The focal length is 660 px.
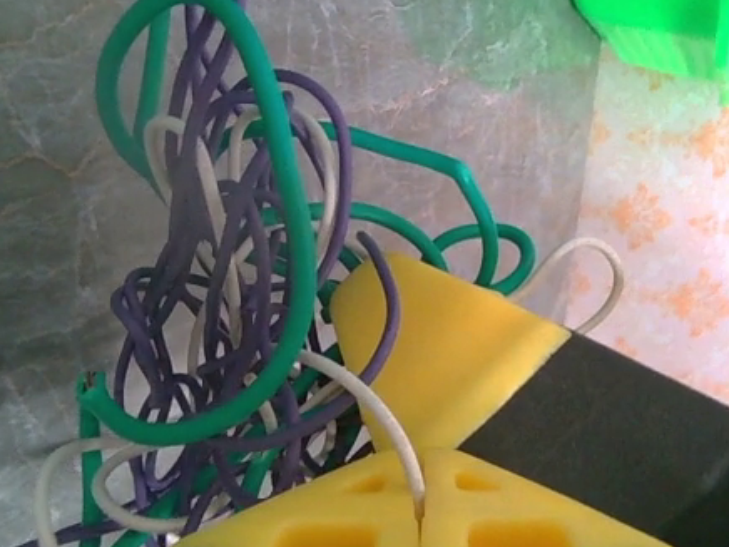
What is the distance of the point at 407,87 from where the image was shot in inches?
9.08

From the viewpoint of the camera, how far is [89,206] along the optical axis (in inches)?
5.09

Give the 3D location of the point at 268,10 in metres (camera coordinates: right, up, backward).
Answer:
(-0.024, 0.065, -0.162)

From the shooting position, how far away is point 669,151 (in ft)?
1.827

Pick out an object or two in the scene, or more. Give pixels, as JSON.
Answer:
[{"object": "cables", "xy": [226, 322]}]

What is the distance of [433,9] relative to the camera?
23.9cm

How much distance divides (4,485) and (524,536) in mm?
98

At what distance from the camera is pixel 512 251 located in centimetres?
37.3

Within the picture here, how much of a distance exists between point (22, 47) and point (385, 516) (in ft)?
0.316

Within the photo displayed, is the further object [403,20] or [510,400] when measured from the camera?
[403,20]

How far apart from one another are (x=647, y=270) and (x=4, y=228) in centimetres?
55.8

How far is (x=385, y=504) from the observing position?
7.6 centimetres

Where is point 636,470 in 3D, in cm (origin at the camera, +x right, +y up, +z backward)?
(4.0, -2.9, -9.5)

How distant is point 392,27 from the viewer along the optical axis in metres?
0.214

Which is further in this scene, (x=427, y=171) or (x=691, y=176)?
(x=691, y=176)

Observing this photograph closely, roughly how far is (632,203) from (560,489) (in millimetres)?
535

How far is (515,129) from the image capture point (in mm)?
344

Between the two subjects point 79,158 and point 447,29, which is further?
point 447,29
